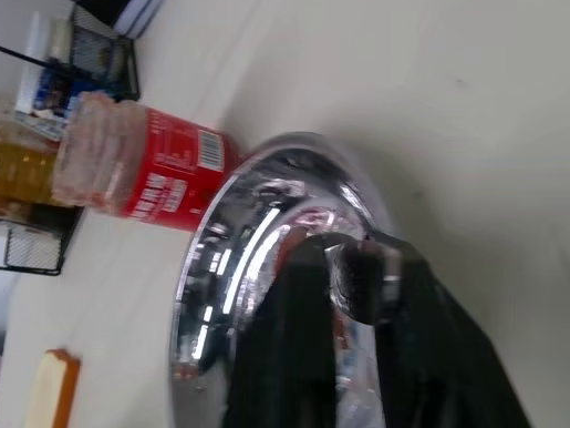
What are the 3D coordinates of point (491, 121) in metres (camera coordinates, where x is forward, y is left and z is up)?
(0.120, -0.058, 0.026)

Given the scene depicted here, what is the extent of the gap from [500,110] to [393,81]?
0.05 metres

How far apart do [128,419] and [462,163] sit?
0.931 feet

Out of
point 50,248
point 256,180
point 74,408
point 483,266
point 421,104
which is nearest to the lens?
point 483,266

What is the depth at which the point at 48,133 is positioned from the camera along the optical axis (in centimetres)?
53.6

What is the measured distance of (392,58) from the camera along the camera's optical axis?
161 mm

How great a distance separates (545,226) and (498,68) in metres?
0.05

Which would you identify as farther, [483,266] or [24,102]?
[24,102]

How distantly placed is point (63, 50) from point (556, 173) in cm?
53.0

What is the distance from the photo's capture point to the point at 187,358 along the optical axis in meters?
0.21

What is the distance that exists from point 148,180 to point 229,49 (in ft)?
0.42

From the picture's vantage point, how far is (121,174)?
0.680 ft

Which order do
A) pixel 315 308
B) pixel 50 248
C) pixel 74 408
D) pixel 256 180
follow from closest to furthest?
pixel 315 308 < pixel 256 180 < pixel 74 408 < pixel 50 248

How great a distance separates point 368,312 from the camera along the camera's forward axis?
8.6 cm

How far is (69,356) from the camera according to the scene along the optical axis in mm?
473

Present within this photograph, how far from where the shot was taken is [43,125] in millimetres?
531

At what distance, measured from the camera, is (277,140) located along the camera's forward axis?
0.16 metres

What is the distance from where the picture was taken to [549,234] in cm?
10.3

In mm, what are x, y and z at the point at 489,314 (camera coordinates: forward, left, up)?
(110, -52, -26)

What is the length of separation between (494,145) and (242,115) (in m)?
0.16

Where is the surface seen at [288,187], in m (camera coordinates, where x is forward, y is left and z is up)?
(0.175, -0.002, 0.010)

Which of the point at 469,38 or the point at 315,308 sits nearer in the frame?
the point at 315,308

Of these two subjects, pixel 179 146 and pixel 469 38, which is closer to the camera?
pixel 469 38
